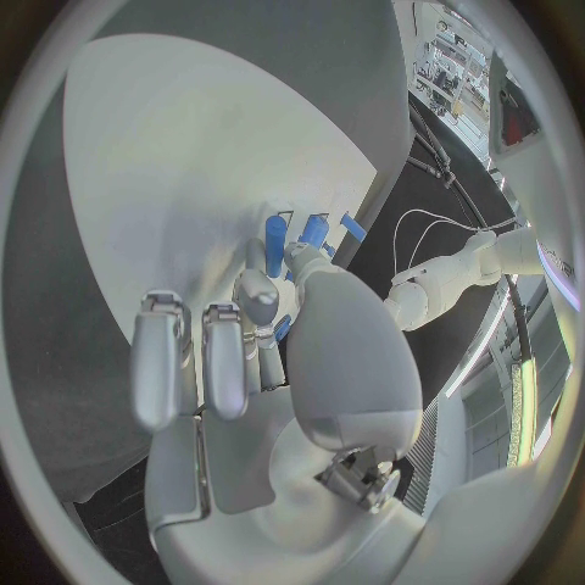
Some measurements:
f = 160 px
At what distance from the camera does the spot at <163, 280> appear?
Its depth is about 82 millimeters.
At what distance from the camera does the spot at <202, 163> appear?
Its depth is about 64 millimeters.
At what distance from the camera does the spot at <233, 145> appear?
Its depth is about 70 millimeters.
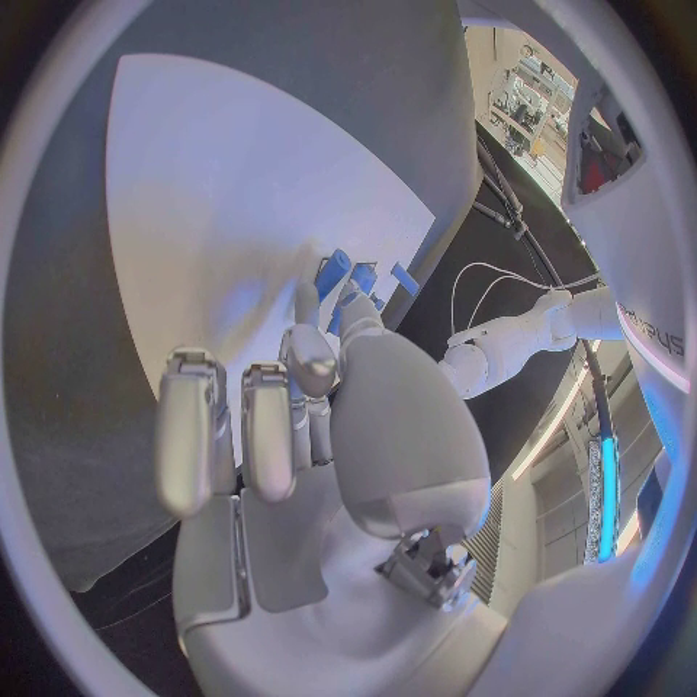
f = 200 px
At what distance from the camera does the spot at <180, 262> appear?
Its depth is about 65 millimeters.
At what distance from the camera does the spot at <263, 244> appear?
Its depth is about 97 millimeters.
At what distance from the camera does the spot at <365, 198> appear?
Its depth is about 135 millimeters.
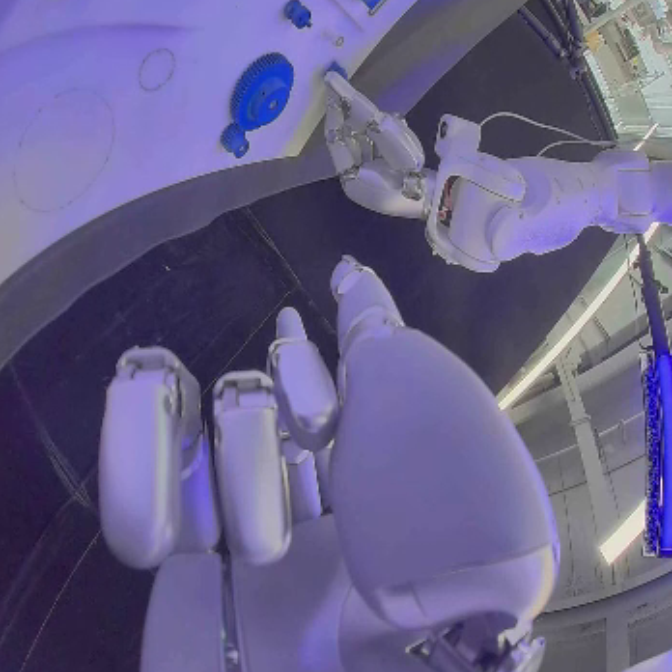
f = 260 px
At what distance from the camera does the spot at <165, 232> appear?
Its depth is about 234 millimeters.
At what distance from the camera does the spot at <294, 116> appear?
Its depth is about 271 millimeters.
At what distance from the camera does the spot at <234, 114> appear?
Its depth is about 180 millimeters.
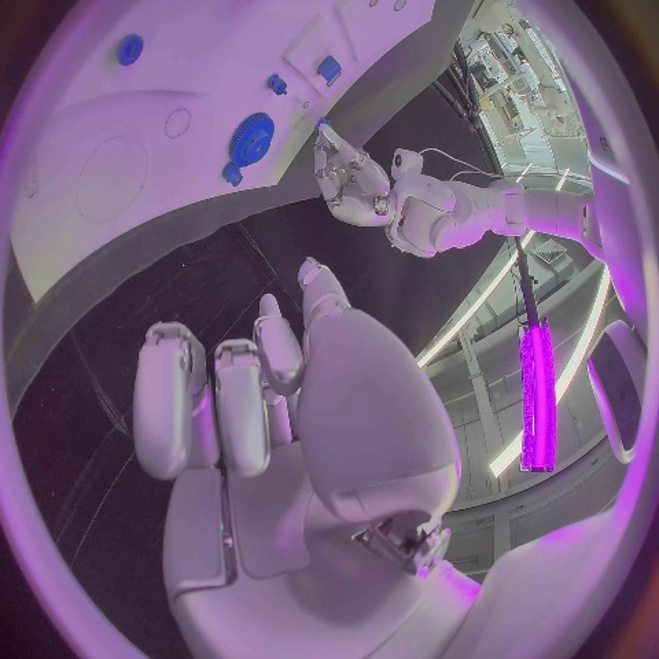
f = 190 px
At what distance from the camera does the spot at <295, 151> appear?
Its depth is about 287 millimeters.
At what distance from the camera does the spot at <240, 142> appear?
Its depth is about 152 millimeters.
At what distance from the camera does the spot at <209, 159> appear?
Its depth is about 148 millimeters.
